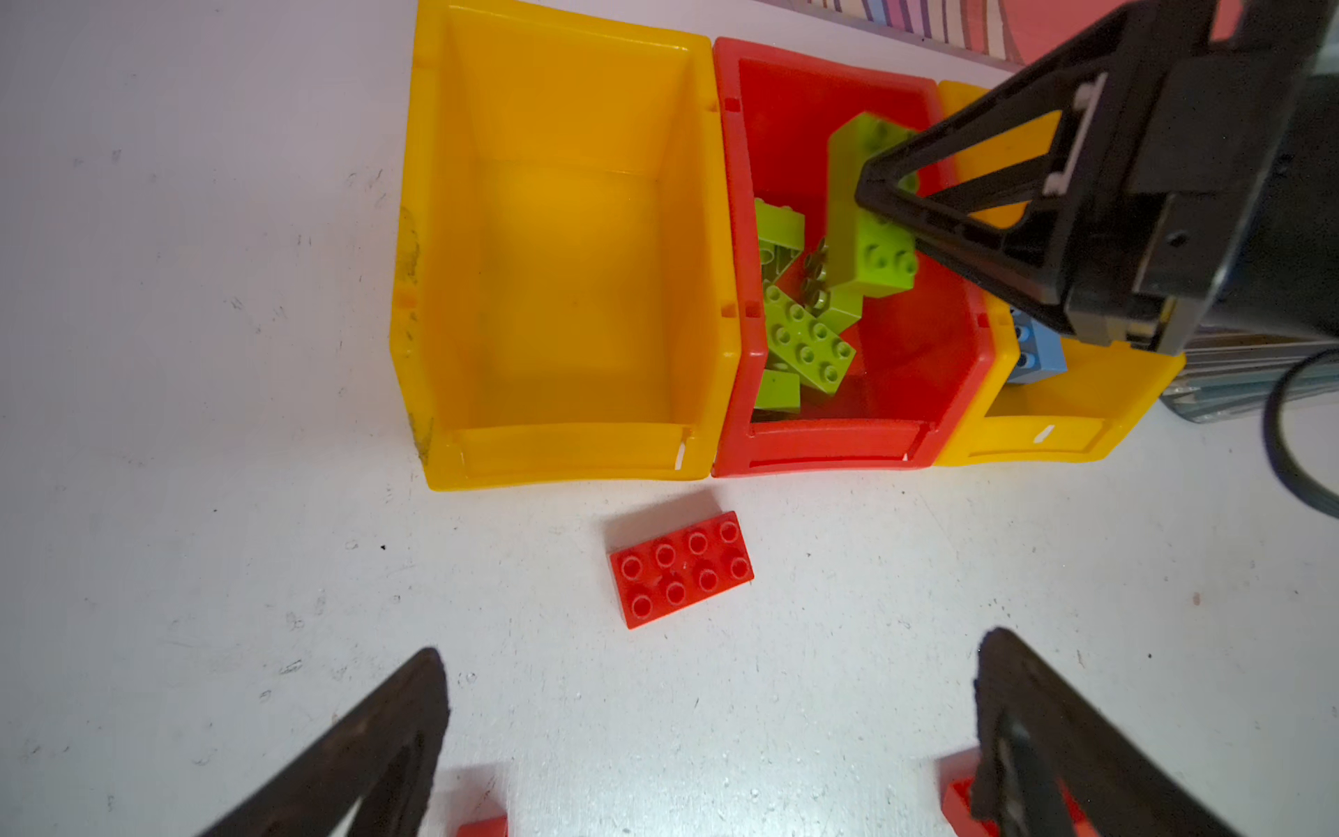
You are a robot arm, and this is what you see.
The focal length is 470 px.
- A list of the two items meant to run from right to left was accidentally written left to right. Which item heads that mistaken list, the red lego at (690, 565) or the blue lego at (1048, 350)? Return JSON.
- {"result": "the red lego"}
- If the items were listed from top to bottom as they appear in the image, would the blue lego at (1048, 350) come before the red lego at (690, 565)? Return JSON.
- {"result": "yes"}
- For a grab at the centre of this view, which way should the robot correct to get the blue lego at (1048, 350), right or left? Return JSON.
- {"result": "right"}
